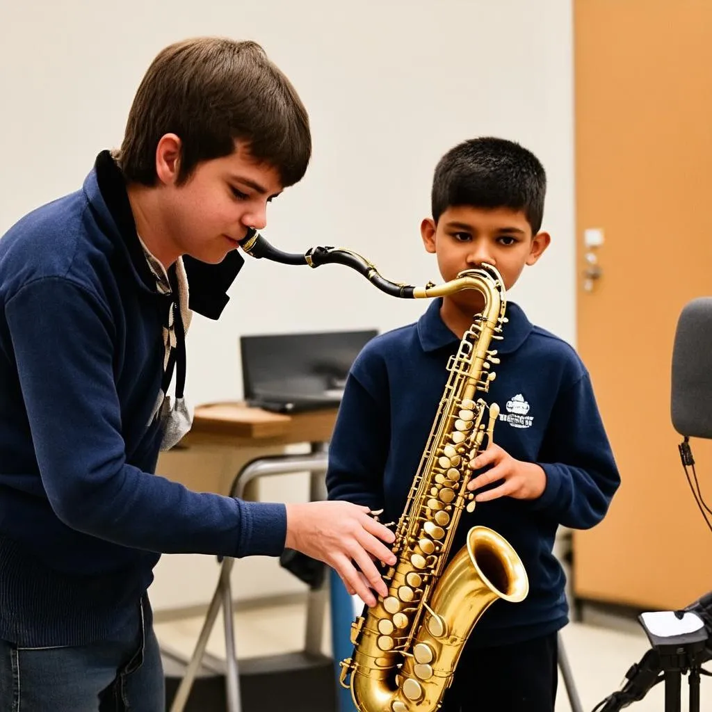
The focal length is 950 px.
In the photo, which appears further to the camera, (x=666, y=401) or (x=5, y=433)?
(x=666, y=401)

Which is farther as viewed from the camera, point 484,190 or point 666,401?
point 666,401

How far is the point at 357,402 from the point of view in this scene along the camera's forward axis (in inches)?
63.1

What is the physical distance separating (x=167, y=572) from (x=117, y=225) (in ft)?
7.29

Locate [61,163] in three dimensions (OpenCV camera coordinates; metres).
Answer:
(-0.93, -0.61, 2.98)

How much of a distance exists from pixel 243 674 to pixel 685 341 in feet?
5.00

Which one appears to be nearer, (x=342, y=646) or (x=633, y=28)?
(x=342, y=646)

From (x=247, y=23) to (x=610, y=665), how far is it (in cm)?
250

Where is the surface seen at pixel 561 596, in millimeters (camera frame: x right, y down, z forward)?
(337, 394, 1552)

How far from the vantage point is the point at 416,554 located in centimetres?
148

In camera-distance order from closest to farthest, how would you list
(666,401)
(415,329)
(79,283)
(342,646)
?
1. (79,283)
2. (415,329)
3. (342,646)
4. (666,401)

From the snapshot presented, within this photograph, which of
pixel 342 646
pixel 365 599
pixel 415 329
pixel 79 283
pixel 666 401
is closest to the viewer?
pixel 79 283

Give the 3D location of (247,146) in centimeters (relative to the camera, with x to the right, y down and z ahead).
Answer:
(-14, -27, 120)

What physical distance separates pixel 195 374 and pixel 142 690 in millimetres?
1870

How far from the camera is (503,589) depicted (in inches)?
57.2

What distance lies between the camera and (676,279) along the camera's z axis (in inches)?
129

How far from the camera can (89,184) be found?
123 centimetres

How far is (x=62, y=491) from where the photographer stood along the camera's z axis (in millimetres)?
1091

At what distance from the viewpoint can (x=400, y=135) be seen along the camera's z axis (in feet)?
11.8

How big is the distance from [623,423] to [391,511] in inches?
82.8

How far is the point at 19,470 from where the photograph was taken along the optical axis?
1234 millimetres

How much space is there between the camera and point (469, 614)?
1426 mm

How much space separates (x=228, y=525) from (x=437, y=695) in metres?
0.49
